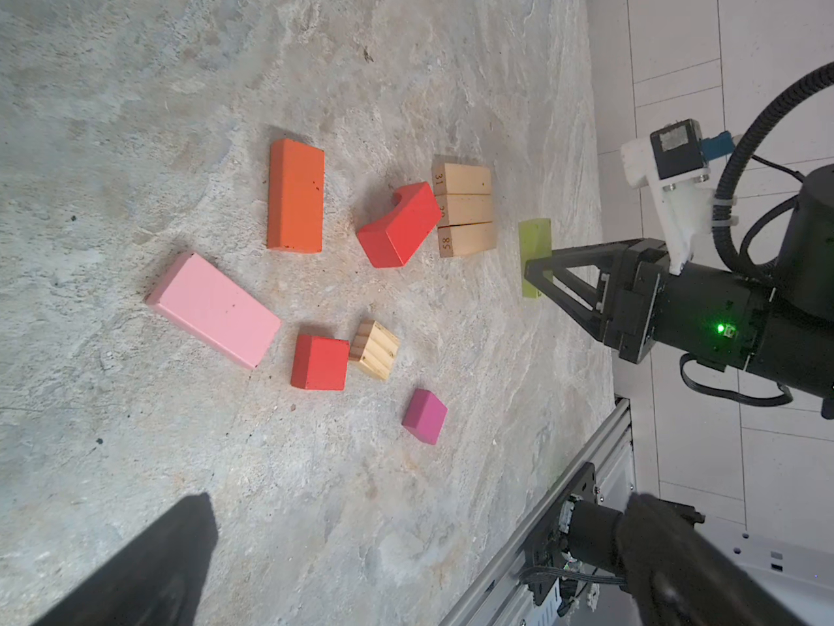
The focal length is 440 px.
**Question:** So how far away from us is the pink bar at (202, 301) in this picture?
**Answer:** 21.4 cm

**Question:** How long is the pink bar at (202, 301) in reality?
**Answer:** 6.2 cm

